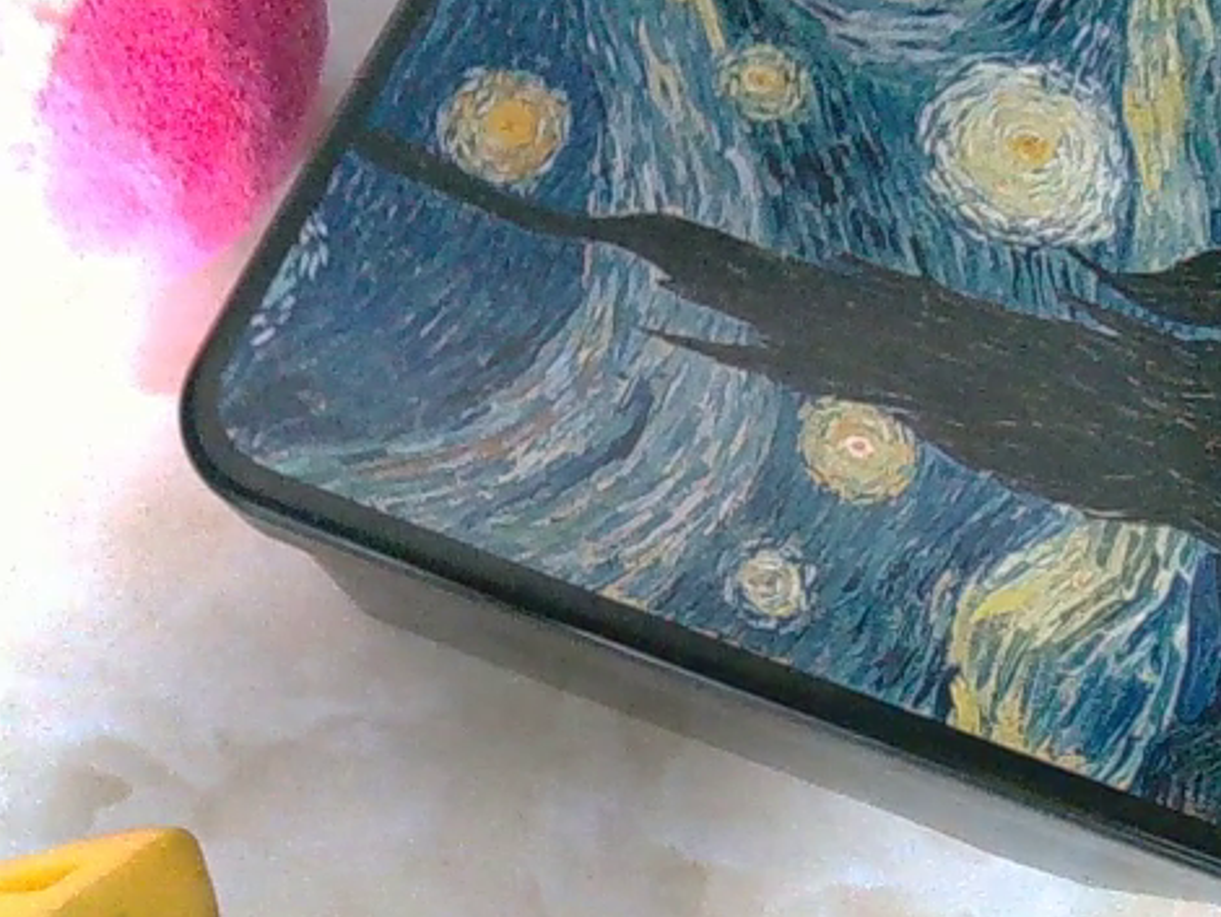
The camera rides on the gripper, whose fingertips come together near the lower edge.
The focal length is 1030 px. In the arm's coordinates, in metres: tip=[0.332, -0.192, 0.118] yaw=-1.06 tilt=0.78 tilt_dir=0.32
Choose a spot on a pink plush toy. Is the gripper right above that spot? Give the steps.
Pink plush toy: pixel (144, 40)
Spot straight below the gripper: (613, 862)
Gap right in the picture ≈ -0.082 m
Gap up in the picture ≈ 0.120 m
Picture right, in the arm's axes = (cos(yaw), sin(yaw)) = (cos(-1.06), sin(-1.06)) = (0.489, -0.872)
Picture up, in the arm's axes = (-sin(yaw), cos(yaw)) = (0.872, 0.489)
Move = gap right × picture right + gap up × picture up = -0.082 × (0.489, -0.872) + 0.120 × (0.872, 0.489) = (0.065, 0.130) m
Goal = tip + move = (0.332, -0.192) + (0.065, 0.130) = (0.397, -0.062) m
Length of the move = √(0.065² + 0.130²) = 0.145 m
Lined up (within 0.02 m)? 0.145 ≥ 0.02, so no
